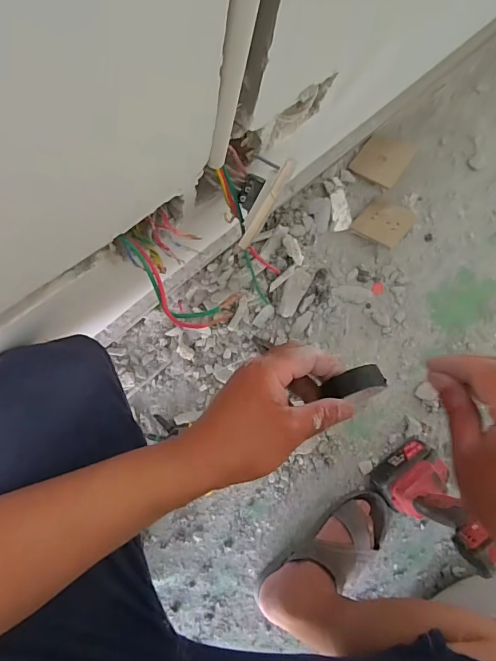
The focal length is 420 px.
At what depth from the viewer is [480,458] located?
10.05 inches

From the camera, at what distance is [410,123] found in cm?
77.4

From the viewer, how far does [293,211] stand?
0.715 metres

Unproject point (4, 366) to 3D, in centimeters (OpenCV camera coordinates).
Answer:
(-18.7, 2.8, 32.0)

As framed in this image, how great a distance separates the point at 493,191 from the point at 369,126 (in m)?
0.301

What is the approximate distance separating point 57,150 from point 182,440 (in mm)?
308

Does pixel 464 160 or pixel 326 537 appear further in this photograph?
pixel 464 160

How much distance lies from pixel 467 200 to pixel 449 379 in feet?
2.110

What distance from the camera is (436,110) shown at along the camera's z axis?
0.785 meters

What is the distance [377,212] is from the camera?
2.391 ft

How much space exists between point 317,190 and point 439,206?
240mm

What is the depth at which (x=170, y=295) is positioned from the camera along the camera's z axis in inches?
25.63

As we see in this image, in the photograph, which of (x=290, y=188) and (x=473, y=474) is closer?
(x=473, y=474)

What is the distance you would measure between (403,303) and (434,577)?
481mm

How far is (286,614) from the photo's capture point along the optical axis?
589mm

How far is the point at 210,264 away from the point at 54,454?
0.414 metres

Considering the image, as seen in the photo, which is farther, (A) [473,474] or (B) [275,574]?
(B) [275,574]

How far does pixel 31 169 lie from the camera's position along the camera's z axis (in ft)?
1.268

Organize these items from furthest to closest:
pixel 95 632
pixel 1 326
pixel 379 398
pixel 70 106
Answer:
pixel 379 398 → pixel 70 106 → pixel 95 632 → pixel 1 326

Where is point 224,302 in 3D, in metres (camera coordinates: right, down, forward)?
(-0.038, -0.046, 0.668)

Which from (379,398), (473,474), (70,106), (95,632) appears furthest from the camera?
(379,398)

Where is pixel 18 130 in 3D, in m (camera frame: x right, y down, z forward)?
(-0.204, -0.178, 0.369)

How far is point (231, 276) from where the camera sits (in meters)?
0.671
